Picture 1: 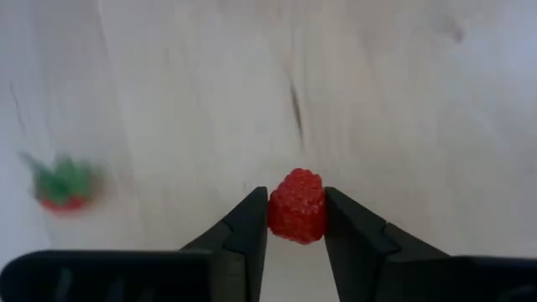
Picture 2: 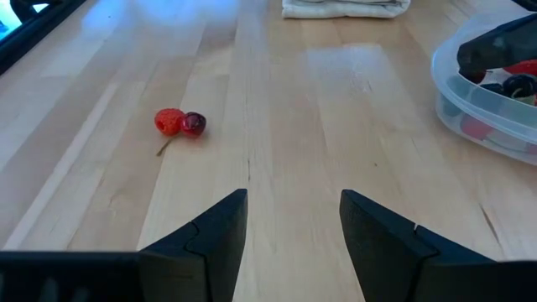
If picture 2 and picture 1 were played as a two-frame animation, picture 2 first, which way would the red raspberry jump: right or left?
right

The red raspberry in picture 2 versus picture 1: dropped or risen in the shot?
risen

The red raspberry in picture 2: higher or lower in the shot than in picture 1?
higher

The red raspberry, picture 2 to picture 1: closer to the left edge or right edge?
right edge

